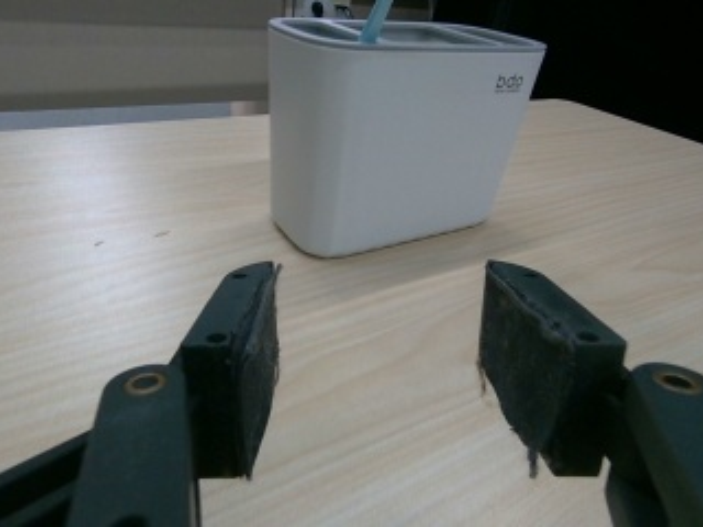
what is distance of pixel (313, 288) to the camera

240 mm.

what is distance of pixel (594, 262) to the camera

296 mm.

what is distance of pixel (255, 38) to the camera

1496 mm.

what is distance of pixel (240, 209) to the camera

302 mm.

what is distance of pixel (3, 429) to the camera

154 mm.

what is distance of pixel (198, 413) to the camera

72 mm.

